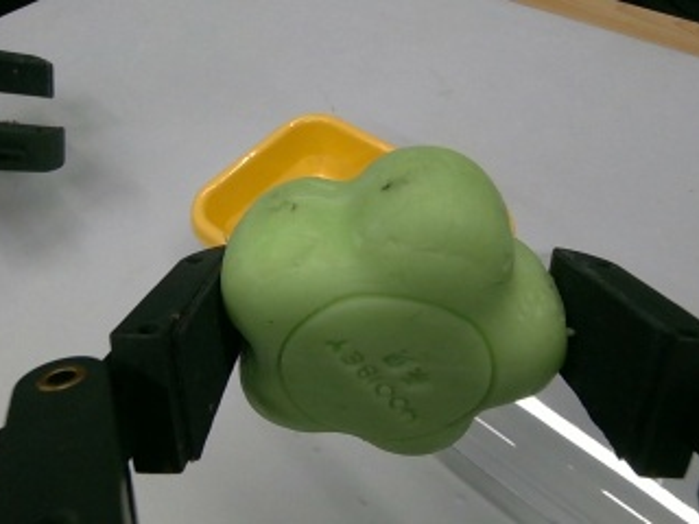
Question: What's the distance from my viewpoint to the dish @ [254, 182], in mm?
Answer: I'd estimate 237 millimeters.

Question: How far is the dish @ [254, 182] from the soap bar @ [385, 300], in mm?
Answer: They're about 179 millimeters apart.

Question: In this image, is the spot at pixel [534, 86] over 100 millimeters away from the camera?
Answer: Yes.

Question: what depth is the soap bar @ [385, 300] at
(in mm)
Answer: It's roughly 73 millimeters from the lens.

Question: Please tell me whether the spot at pixel [496, 352] or the spot at pixel [603, 64] is farther from the camera.
Answer: That's the spot at pixel [603, 64].

Question: The spot at pixel [70, 40] or the spot at pixel [385, 409], which one's closer?
Answer: Should be the spot at pixel [385, 409].

